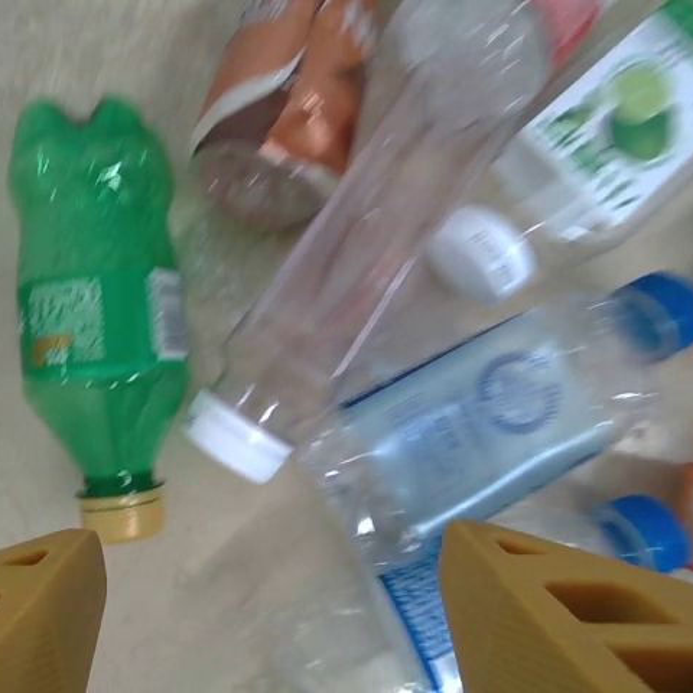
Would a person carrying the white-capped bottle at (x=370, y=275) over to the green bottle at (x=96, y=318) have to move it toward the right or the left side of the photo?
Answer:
Left
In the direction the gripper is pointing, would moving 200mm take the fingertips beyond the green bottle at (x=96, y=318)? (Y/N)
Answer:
Y
